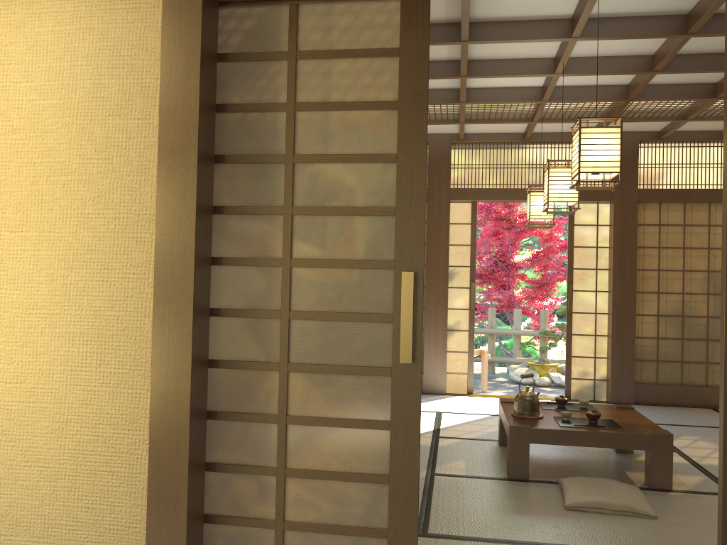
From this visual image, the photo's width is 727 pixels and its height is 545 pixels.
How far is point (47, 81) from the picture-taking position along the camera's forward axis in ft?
7.17

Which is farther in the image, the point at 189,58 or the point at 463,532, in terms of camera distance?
the point at 463,532

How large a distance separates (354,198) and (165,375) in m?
0.86

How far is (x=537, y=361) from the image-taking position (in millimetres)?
9079

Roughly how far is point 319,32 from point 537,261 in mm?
8937

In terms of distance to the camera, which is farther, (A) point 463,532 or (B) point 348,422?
(A) point 463,532

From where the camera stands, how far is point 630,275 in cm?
689

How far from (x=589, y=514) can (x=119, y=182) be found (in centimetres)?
296

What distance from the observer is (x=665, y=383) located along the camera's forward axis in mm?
6901

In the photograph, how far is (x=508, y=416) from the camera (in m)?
4.40

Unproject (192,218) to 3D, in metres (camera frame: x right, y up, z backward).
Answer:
(-0.55, 0.17, -2.04)

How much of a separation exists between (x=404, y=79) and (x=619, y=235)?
550 cm

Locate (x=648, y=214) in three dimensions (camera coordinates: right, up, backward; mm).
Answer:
(3153, 640, -6965)

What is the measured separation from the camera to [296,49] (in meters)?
2.19

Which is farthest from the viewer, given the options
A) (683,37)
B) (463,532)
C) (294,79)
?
(683,37)

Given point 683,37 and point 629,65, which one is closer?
point 683,37

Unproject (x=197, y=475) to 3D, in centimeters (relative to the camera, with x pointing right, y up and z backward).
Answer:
(-55, -67, -210)

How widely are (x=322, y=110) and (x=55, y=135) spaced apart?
930mm

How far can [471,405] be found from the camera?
6.55 m

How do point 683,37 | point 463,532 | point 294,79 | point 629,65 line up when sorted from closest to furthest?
point 294,79 < point 463,532 < point 683,37 < point 629,65

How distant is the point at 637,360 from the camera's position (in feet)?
22.8

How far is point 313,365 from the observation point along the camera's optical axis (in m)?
2.15

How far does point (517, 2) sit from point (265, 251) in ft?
8.95
